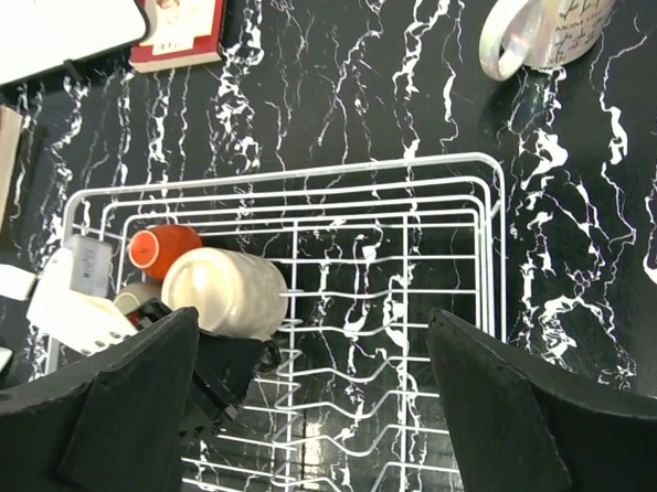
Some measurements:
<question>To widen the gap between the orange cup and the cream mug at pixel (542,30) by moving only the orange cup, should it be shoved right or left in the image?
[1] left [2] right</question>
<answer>[1]</answer>
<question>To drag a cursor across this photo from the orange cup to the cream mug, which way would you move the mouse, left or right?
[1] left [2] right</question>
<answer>[2]</answer>
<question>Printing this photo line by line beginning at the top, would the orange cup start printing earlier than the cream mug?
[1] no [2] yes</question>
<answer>[1]</answer>
